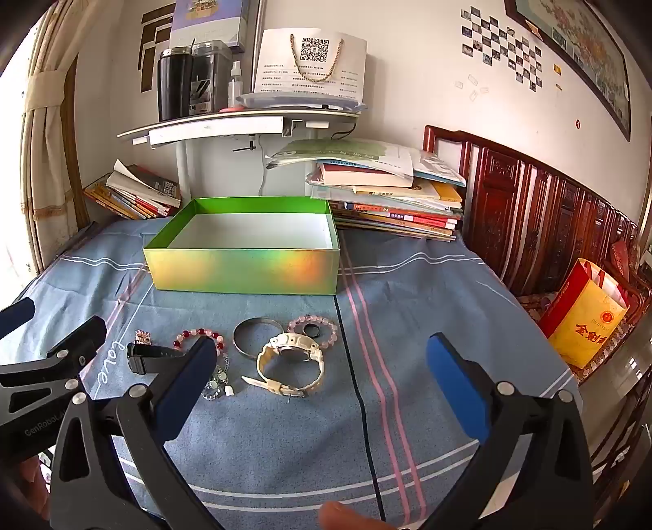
### Which is the closer of the two, the black watch @ 153,357 or the empty green box @ 244,269? Reply in plain English.
The black watch, it seems.

### camera to the white watch @ 291,362 distance pls
Reply in plain English.
Maybe 24.9 cm.

### Tell me how far it is between the white watch @ 291,362 and the small gold ornament @ 142,336. Reply in plain English.
About 18.3 cm, straight-line.

### As seen in the photo, which lies farther from the camera: pixel 366,453 or the small gold ornament @ 142,336? Reply in plain English.
The small gold ornament @ 142,336 is further away.

### Judging from the image, how far is the black watch @ 153,357 from pixel 191,89? Reply in plain English.
51.2 cm or so.

### please estimate depth for pixel 407,64
Reply in plain English.
Around 50.4 cm.

### I want to know how far pixel 322,408 is from the camera. Reply in plain English.
It's about 20.5 cm away.

